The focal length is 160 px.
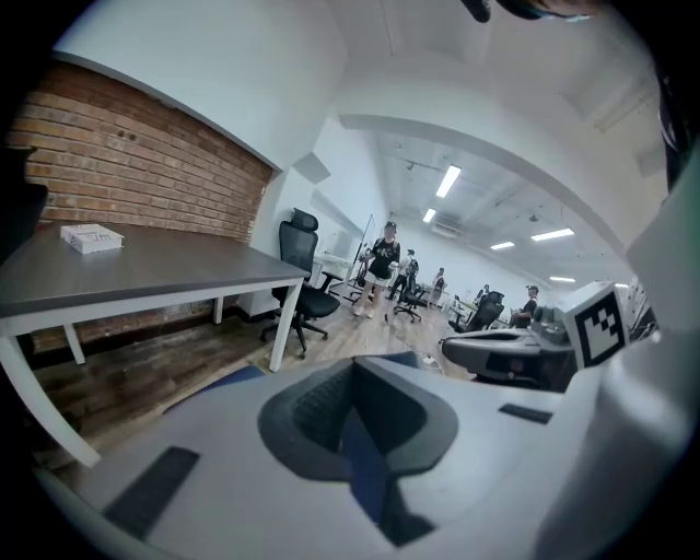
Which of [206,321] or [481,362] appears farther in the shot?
[206,321]

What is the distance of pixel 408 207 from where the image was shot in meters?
4.996

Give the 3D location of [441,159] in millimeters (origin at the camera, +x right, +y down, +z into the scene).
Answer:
(1608, -2110, 2281)

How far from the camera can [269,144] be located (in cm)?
91.9

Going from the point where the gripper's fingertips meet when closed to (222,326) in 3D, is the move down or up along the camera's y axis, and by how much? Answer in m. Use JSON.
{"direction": "down", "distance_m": 0.356}

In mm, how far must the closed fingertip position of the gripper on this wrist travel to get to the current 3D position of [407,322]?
3225

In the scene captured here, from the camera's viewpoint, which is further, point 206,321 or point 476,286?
point 476,286

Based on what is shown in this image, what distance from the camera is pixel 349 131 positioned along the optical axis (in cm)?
164.4

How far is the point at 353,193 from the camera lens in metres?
2.492

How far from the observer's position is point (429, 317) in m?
3.854

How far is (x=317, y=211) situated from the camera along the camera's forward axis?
1.984m

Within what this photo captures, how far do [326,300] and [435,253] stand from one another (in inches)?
185.22

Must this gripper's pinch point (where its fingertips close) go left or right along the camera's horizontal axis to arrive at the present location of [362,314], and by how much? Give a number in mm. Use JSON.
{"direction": "right", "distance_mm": 205}

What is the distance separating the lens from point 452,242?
15.619ft

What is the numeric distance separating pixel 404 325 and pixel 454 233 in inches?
152.09

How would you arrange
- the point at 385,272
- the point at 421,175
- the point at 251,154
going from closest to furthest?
the point at 251,154 → the point at 385,272 → the point at 421,175

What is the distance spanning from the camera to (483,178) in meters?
2.264

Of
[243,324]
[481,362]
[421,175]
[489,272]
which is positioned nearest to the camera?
[481,362]

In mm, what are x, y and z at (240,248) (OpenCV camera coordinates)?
(-661, -181, 873)

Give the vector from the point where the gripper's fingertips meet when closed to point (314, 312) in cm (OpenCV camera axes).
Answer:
(-26.6, 19.1, 105.6)

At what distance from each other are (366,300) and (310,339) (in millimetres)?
1340

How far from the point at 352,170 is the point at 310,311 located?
6.923 feet

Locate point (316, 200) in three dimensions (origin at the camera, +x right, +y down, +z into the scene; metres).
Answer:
(-0.406, -0.960, 1.874)

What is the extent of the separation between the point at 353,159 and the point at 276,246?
5.685ft

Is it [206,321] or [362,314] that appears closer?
[206,321]

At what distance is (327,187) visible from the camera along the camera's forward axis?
1.787m

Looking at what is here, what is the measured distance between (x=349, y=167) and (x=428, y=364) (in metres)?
2.751
